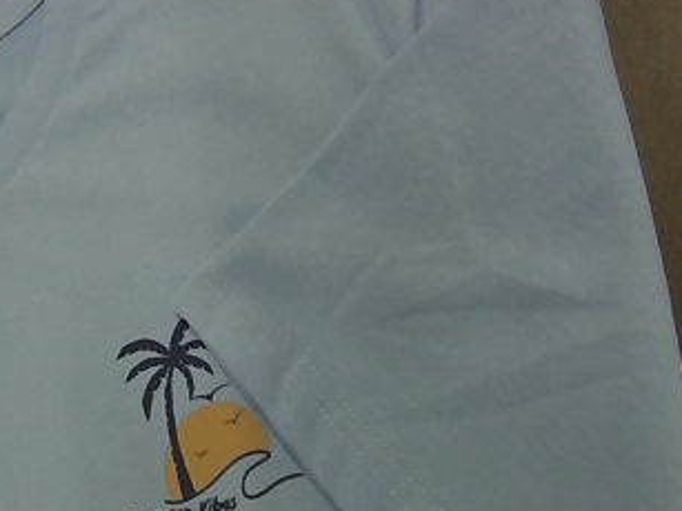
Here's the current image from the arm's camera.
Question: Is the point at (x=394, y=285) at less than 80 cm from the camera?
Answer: yes

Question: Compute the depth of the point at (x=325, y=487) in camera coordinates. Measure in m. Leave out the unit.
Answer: 0.30

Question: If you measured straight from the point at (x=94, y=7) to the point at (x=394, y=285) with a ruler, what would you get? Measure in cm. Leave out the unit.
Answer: 18

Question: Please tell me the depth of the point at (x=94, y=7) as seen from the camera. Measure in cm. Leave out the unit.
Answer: 40

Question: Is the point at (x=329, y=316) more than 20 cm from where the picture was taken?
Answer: yes

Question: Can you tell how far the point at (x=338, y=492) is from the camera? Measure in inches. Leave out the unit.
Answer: 12

